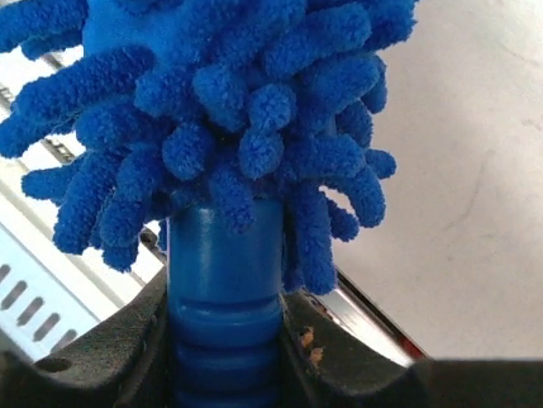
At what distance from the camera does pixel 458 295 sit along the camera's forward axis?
0.218m

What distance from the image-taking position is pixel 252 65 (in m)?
0.085

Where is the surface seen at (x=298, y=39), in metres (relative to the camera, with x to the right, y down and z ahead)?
(0.004, -0.027, 0.083)

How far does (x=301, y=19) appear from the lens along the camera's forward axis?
8.3 centimetres

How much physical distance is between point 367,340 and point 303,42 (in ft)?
0.554

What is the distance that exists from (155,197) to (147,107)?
19mm

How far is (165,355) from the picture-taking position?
91 millimetres

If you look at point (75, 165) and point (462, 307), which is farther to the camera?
point (462, 307)

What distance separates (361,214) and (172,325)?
0.147 feet

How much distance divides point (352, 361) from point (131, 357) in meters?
0.035

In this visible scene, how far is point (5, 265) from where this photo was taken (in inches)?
8.99

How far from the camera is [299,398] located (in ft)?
0.238

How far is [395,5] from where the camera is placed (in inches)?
3.60

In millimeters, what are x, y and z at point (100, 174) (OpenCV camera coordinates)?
(-30, -5, 86)

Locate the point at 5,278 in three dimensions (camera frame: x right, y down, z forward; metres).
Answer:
(-0.127, 0.035, 0.229)

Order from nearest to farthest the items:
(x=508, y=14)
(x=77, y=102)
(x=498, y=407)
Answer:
(x=498, y=407) → (x=77, y=102) → (x=508, y=14)

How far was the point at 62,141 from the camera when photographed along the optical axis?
0.223 metres

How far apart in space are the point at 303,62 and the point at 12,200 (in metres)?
0.190

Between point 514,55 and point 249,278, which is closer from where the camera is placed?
point 249,278

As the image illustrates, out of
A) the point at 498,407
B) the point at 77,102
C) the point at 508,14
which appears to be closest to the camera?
the point at 498,407

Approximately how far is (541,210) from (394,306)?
0.232 ft

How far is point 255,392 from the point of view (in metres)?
0.095

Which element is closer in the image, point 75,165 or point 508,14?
point 75,165
